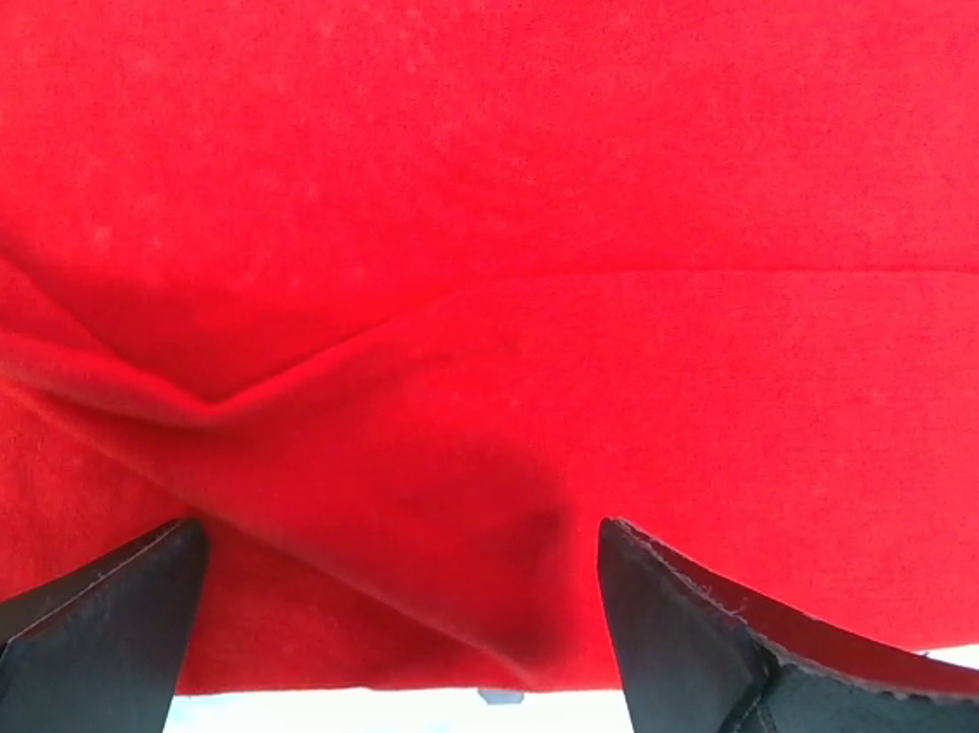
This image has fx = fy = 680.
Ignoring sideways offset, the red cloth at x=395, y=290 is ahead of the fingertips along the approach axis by 0.039 metres.
